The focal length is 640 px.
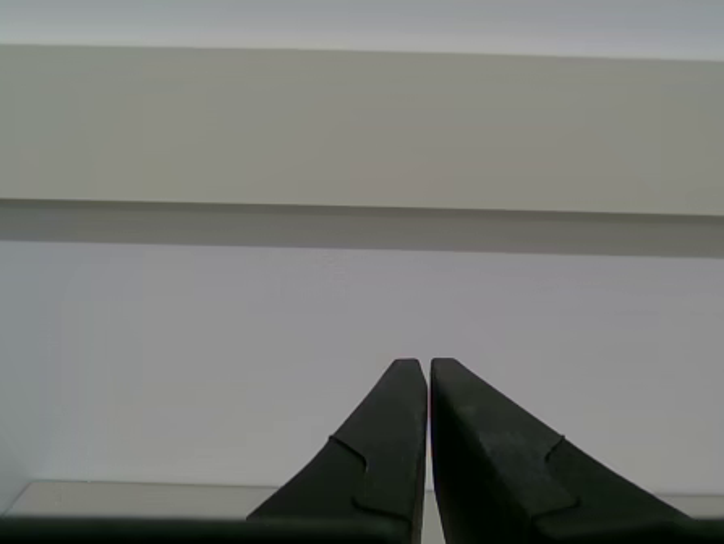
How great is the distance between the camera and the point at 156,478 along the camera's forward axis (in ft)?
2.154

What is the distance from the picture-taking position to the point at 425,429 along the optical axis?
0.258 feet

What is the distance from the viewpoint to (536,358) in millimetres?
626

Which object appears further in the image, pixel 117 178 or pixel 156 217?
pixel 156 217

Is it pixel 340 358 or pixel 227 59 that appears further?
pixel 340 358

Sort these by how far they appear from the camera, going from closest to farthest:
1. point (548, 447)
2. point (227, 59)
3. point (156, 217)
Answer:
point (548, 447)
point (227, 59)
point (156, 217)

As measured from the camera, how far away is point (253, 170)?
0.527 metres

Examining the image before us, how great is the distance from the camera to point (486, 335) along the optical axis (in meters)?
0.618

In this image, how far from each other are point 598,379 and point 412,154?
30.1cm

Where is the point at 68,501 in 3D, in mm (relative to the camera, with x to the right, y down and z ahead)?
(-286, 224, 618)

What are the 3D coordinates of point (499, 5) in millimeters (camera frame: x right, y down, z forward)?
(111, -215, 519)

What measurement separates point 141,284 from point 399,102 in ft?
0.952

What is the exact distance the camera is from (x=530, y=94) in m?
0.509

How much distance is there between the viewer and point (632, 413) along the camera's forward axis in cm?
64.7

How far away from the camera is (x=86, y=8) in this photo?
514mm

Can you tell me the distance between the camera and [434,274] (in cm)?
60.0

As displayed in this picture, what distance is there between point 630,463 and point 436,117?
1.382 ft

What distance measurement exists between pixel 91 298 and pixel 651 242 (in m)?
0.526

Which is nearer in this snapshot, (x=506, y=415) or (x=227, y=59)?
(x=506, y=415)

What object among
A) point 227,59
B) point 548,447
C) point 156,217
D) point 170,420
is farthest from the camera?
point 170,420

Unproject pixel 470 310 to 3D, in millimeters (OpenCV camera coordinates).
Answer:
(103, 36, 611)

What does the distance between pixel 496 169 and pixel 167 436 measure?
41.2 centimetres

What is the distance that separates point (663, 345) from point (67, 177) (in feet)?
1.858
